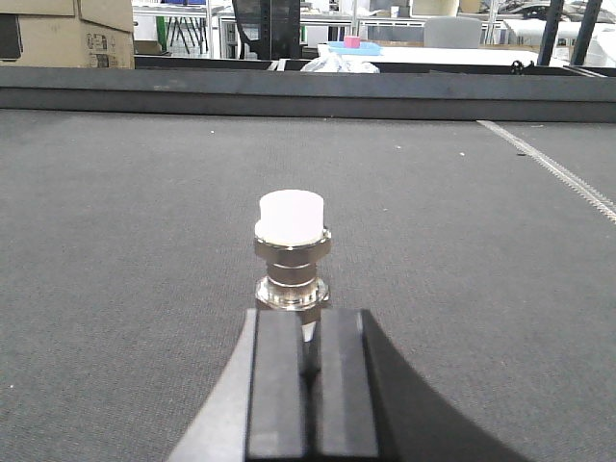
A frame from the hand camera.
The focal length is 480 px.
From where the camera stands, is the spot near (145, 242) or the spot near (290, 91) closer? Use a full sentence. Looking at the spot near (145, 242) and the spot near (290, 91), what sits nearer the lens is the spot near (145, 242).
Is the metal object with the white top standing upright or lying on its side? Standing upright
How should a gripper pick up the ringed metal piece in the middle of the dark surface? Grip its sides firmly and lift straight up
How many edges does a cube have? A cube has 12 edges.
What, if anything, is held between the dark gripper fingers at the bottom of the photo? Nothing can be seen held between the gripper fingers.
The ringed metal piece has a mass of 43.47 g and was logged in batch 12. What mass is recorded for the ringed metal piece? The recorded mass of the ringed metal piece is 43.47 g.
